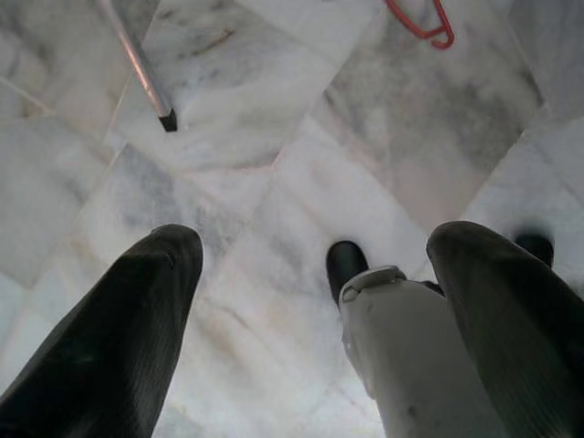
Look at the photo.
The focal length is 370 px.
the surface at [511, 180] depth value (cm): 61
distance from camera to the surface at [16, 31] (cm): 67
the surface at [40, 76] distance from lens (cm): 67
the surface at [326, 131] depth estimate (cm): 64
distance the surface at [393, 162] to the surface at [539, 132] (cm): 24
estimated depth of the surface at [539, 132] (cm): 61
